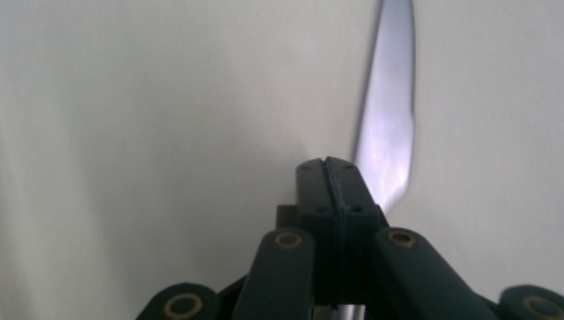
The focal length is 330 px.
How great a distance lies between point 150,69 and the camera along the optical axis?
14.2cm

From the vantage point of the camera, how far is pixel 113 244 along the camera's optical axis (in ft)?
0.435

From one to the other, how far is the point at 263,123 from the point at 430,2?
8.4cm

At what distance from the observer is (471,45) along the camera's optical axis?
13.0cm

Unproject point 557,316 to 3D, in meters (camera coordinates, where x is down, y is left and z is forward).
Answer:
(0.025, -0.045, 0.052)

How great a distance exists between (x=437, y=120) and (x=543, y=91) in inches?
1.63

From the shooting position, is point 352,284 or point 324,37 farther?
point 324,37

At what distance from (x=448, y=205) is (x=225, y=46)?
0.109m

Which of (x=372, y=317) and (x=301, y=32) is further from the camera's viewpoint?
(x=301, y=32)

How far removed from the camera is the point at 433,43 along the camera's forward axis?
0.431ft

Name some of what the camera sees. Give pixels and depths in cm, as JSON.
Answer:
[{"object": "knife", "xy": [388, 114], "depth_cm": 12.9}]

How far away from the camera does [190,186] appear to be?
0.133 m

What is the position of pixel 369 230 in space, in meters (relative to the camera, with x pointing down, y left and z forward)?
(0.016, -0.020, 0.076)

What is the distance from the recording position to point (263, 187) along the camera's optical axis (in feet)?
0.427

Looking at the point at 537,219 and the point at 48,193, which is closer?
the point at 537,219

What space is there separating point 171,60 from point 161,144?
0.036 metres

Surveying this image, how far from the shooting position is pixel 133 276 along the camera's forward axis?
0.427 ft

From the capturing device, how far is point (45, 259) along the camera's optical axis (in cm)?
13.4
